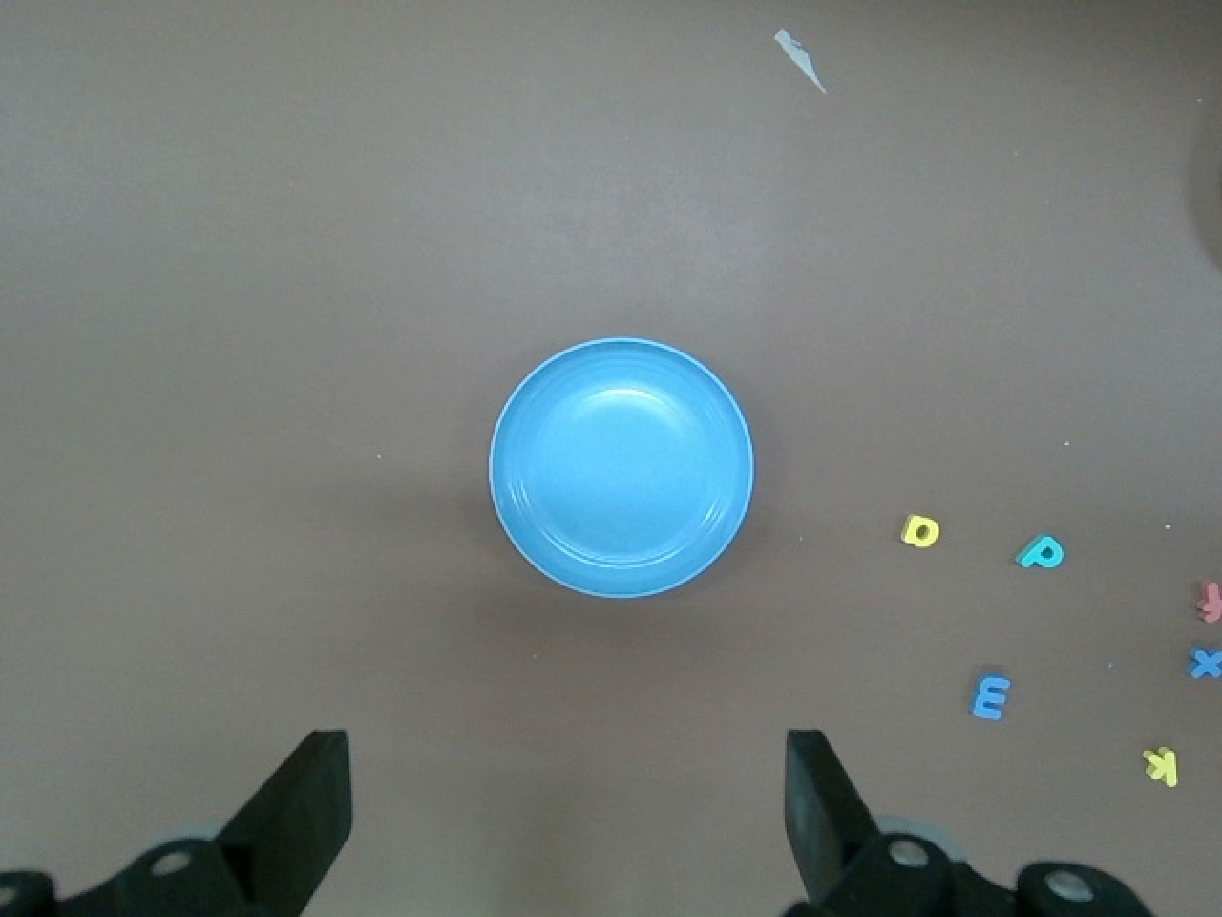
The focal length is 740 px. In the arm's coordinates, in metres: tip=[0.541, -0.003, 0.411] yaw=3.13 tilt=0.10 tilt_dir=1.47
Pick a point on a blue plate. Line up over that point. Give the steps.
Blue plate: pixel (621, 469)
Where the gripper would land: (607, 447)
Error right in the picture ≈ 0.010 m
Error up in the picture ≈ -0.017 m
Picture right, in the arm's axes = (cos(yaw), sin(yaw)) = (cos(3.13), sin(3.13)) = (-1.000, 0.012)
Picture up, in the arm's axes = (-sin(yaw), cos(yaw)) = (-0.012, -1.000)
Move = error right × picture right + error up × picture up = 0.010 × (-1.000, 0.012) + (-0.017) × (-0.012, -1.000) = (-0.010, 0.017) m
New position = tip + move = (0.541, -0.003) + (-0.010, 0.017) = (0.531, 0.014) m
Distance to move = √((-0.010)² + 0.017²) = 0.01972 m
Lined up before moving (within 0.02 m)? 0.01972 < 0.02, so yes
